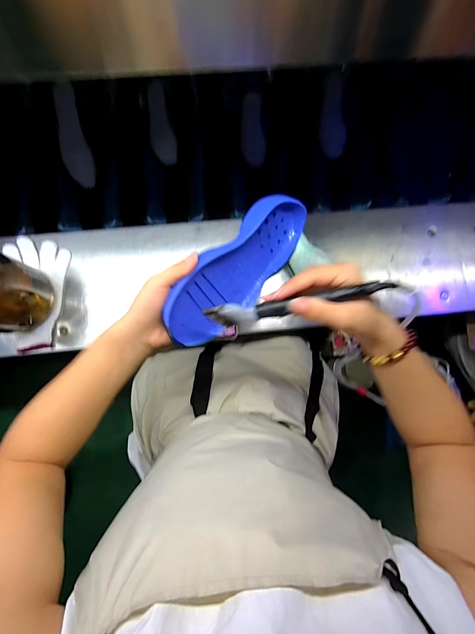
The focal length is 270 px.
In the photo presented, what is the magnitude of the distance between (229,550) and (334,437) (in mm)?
364

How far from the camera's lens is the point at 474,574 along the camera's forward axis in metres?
0.17

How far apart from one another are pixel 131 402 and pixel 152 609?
460 millimetres

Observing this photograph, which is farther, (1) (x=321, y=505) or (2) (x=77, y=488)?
(2) (x=77, y=488)

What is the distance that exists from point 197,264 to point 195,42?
0.56 metres

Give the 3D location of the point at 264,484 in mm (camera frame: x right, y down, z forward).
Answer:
(22, 135, 221)

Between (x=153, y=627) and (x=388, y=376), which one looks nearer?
(x=153, y=627)

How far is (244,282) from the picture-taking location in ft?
1.14

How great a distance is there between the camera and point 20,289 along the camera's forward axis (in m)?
0.48

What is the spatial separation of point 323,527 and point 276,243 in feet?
0.99

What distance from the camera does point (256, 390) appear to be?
0.43 m

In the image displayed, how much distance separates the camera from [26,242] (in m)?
0.54

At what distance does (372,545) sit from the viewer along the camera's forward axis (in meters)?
0.19

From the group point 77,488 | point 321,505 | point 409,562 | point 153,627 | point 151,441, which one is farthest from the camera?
point 77,488

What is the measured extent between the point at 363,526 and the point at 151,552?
0.526ft

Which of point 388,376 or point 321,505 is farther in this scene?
point 388,376

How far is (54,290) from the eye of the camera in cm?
53.1

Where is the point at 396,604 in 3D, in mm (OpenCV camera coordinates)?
(90, 163, 155)

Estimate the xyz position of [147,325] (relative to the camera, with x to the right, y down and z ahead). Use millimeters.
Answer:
(-94, 8, 287)

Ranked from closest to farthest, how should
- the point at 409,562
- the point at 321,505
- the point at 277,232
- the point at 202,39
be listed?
the point at 409,562, the point at 321,505, the point at 277,232, the point at 202,39

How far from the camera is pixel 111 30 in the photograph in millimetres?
528

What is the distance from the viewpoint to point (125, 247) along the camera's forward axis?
1.844 ft

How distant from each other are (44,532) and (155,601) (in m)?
0.13
